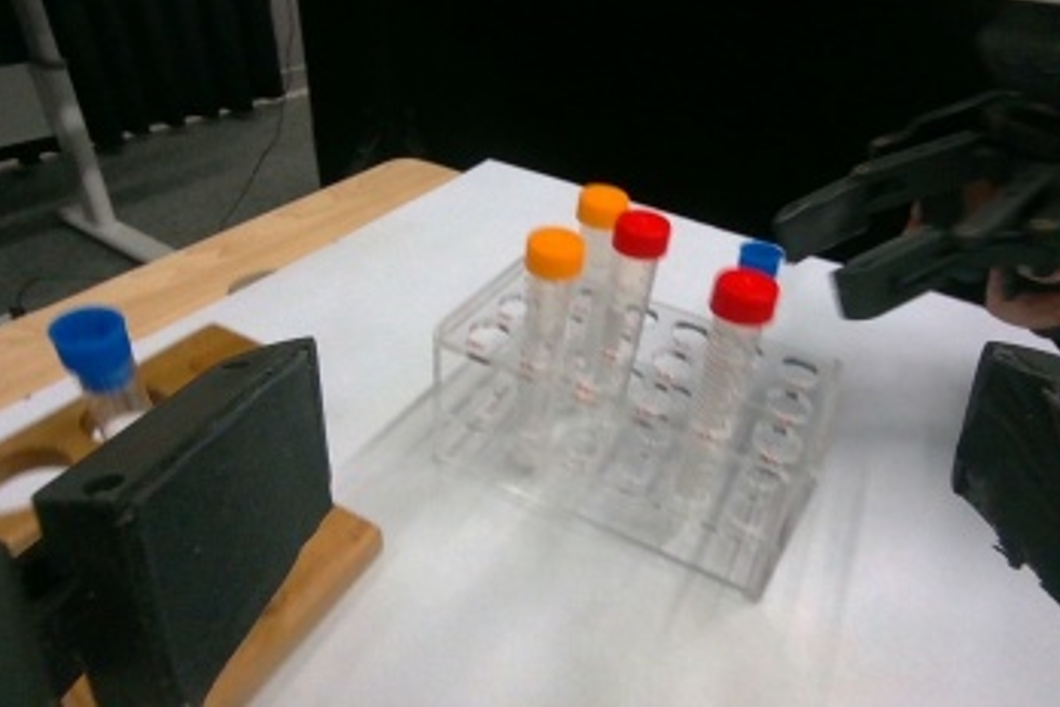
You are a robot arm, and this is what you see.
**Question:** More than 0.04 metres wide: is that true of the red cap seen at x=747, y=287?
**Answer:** no

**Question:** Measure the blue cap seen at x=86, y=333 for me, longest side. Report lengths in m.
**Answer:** 0.022 metres

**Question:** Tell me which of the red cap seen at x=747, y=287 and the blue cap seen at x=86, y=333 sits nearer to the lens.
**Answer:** the blue cap

